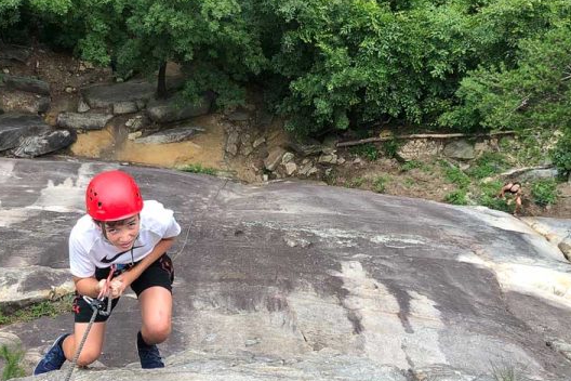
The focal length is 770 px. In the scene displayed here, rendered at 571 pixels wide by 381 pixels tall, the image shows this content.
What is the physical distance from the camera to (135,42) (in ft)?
57.0

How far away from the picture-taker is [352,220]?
1067 cm

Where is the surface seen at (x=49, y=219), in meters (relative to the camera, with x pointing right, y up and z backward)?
(-2.91, -0.35, -9.56)

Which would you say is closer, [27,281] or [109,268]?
[109,268]

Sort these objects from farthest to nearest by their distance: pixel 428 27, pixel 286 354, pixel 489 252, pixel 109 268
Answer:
pixel 428 27
pixel 489 252
pixel 286 354
pixel 109 268

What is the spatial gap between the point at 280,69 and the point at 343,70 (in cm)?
161

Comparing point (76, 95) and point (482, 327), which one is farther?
point (76, 95)

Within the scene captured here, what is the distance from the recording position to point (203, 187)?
12.6 m

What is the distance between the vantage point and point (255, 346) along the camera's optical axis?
6.61m

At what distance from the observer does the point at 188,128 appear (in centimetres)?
1887

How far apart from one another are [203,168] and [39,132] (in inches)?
148

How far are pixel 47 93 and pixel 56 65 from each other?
1.35 meters

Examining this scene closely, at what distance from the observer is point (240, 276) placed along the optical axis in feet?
26.4

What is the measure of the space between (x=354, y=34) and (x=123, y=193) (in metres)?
14.4

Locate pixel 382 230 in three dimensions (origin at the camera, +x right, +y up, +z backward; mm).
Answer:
(1297, -530, -10338)

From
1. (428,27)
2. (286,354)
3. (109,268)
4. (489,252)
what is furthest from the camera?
(428,27)

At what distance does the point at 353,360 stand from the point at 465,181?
12315 millimetres

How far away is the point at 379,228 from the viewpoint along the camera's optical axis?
10385mm

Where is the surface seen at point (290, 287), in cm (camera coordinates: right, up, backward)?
(5, -100, -793)

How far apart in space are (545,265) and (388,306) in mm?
3143

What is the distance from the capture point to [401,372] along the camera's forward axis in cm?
564

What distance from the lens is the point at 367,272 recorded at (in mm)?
8652

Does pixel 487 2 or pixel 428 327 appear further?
pixel 487 2
